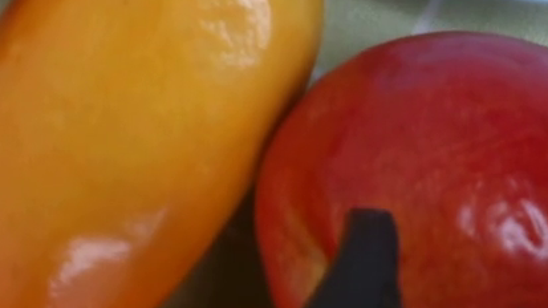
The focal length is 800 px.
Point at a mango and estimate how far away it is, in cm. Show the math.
Location: (142, 67)
Endpoints: (14, 0), (253, 170)
Apparent span = sqrt((253 - 14)^2 + (170 - 0)^2) = 293 px
True span ≈ 6.1 cm
Distance = focal length * true span / apparent span = 800 * 6.1 / 293 = 16.7 cm
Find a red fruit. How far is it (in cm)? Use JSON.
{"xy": [486, 173], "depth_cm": 13.0}
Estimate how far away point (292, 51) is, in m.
0.165
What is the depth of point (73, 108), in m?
0.157
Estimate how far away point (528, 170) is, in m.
0.131
